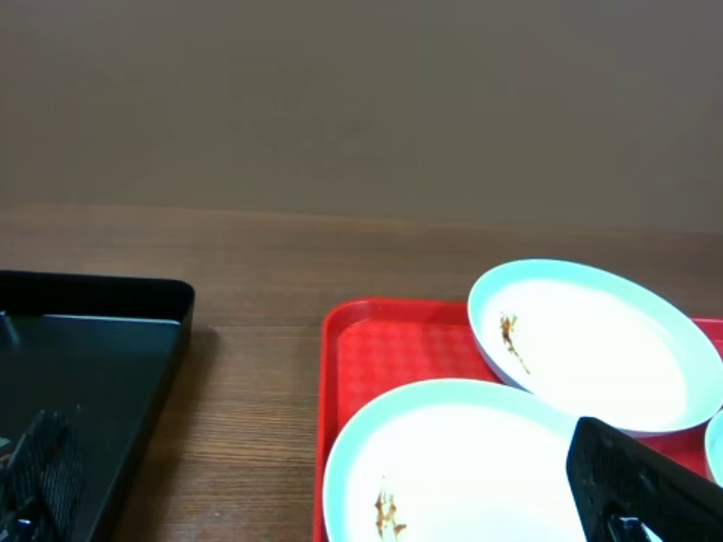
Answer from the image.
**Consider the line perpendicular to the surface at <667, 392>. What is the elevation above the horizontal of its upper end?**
73 deg

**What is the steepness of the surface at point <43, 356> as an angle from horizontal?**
1 deg

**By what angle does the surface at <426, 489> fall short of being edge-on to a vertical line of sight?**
87 deg

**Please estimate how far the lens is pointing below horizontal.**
30 deg

